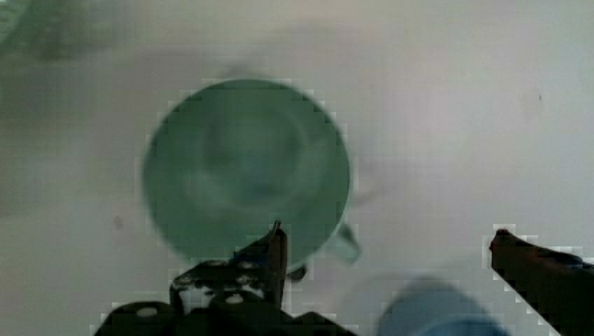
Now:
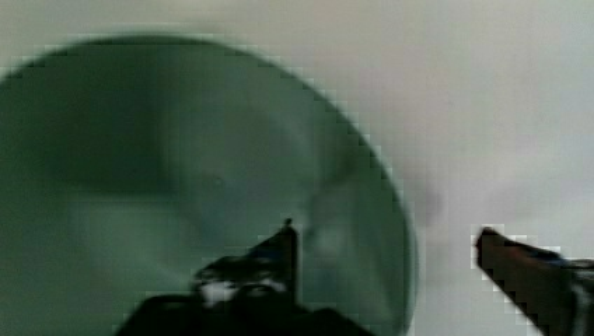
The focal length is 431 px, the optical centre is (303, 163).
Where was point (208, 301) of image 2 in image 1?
on the gripper
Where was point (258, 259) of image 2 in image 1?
on the gripper
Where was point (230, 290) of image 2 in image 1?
on the gripper
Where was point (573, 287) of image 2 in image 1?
on the gripper
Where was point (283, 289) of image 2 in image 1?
on the gripper
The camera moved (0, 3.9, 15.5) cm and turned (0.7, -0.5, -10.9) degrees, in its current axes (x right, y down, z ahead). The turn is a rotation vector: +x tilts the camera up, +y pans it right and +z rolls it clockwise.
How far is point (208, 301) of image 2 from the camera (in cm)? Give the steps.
In image 1: it moves with the camera, so can't triangulate
Estimated depth ~ 10.7 cm
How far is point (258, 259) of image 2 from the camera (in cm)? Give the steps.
In image 1: it moves with the camera, so can't triangulate
Estimated depth ~ 12.4 cm
